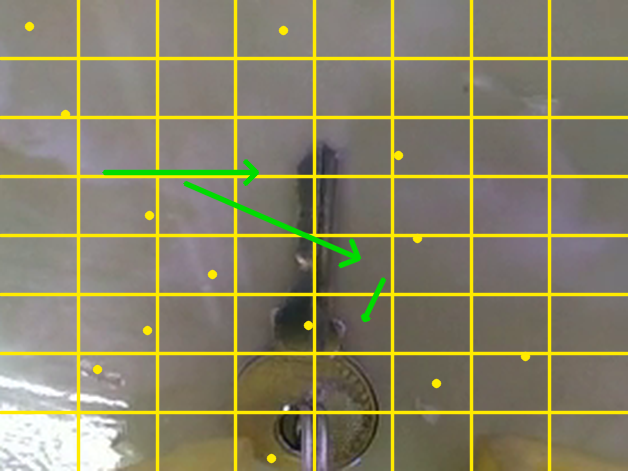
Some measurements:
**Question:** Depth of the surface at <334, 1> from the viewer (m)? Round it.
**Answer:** 0.09 m

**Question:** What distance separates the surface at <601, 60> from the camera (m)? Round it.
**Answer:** 0.09 m

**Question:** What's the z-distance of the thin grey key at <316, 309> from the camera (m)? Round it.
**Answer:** 0.09 m

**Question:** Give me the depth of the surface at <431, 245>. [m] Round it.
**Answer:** 0.09 m

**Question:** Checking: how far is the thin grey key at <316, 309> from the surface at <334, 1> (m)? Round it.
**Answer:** 0.03 m

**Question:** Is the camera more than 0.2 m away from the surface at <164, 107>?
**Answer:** Nope

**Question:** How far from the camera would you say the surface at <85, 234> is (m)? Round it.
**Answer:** 0.10 m

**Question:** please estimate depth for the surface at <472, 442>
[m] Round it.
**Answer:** 0.10 m

